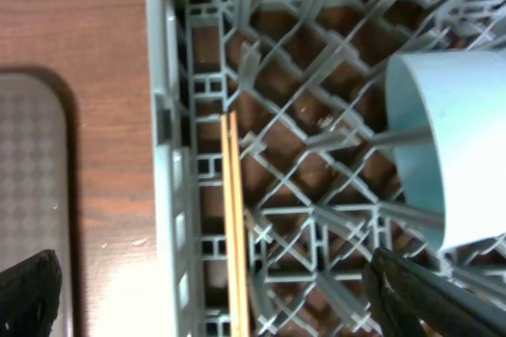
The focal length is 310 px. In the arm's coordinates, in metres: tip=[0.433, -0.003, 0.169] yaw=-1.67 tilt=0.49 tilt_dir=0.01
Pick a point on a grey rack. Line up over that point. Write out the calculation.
Grey rack: at (468, 19)
Where the gripper would land: (220, 215)
Error right in the picture ≈ 0.197 m
Error up in the picture ≈ 0.158 m
Picture right, in the arm's axes = (cos(yaw), sin(yaw)) = (cos(-1.67), sin(-1.67)) = (-0.099, -0.995)
Picture up, in the arm's axes = (-sin(yaw), cos(yaw)) = (0.995, -0.099)
Move = error right × picture right + error up × picture up = 0.197 × (-0.099, -0.995) + 0.158 × (0.995, -0.099) = (0.138, -0.212) m
Target = tip + move = (0.433, -0.003) + (0.138, -0.212) = (0.571, -0.215) m
Distance to move = √(0.138² + (-0.212)²) = 0.253 m
Lined up before moving (within 0.02 m)? 0.253 ≥ 0.02, so no
